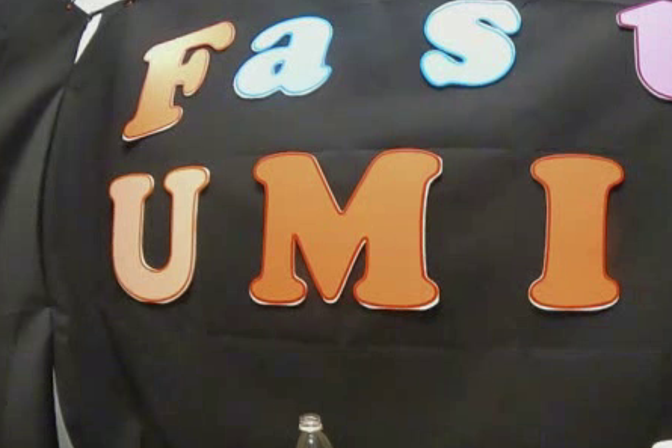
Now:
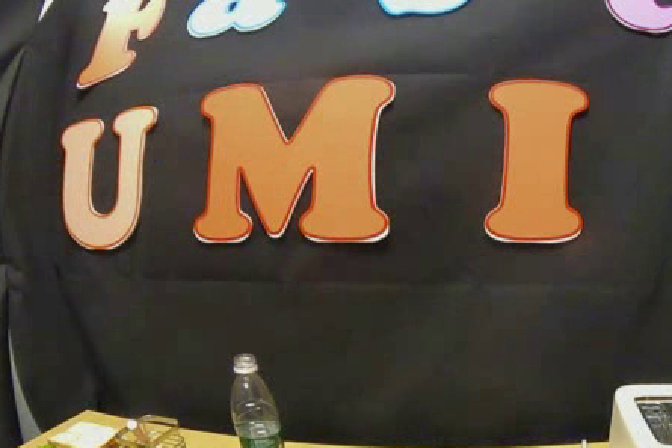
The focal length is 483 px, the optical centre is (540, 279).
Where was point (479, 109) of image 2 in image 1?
[521, 182]
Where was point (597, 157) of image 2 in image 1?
[632, 227]
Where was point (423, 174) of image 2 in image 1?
[470, 245]
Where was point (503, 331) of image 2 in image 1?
[547, 390]
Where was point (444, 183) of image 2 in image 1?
[490, 253]
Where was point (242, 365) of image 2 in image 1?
[307, 424]
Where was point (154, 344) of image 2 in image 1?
[207, 395]
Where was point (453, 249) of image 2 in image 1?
[499, 316]
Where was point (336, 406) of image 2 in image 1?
out of view
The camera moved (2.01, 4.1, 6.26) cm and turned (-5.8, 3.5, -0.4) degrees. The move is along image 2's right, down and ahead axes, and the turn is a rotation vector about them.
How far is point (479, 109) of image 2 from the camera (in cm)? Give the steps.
Same point in image 1: (521, 182)
Lens distortion: too large to triangulate
Depth by eye ≈ 75.5 cm
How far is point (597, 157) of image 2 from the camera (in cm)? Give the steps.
Same point in image 1: (632, 227)
Lens distortion: too large to triangulate
Depth by eye ≈ 80.0 cm
